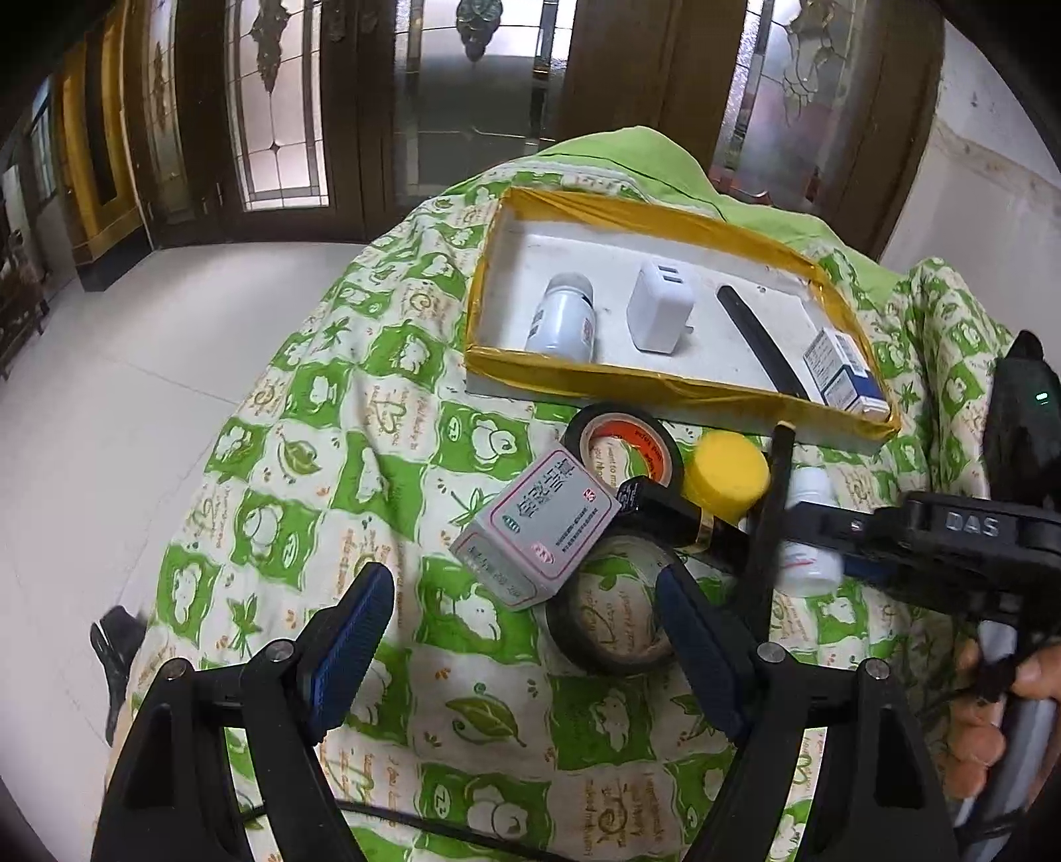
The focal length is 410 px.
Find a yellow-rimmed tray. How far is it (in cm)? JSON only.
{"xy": [569, 381], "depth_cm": 19.2}
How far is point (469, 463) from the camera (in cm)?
17.6
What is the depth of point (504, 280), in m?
0.26
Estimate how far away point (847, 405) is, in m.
0.21
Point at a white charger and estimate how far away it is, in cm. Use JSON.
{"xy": [659, 311], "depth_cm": 21.0}
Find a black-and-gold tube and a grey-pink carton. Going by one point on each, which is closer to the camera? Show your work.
Black-and-gold tube: at (683, 518), depth ≈ 15.6 cm
Grey-pink carton: at (537, 523), depth ≈ 12.5 cm
Comparison: 12.5 < 15.6
Closer to the camera: grey-pink carton
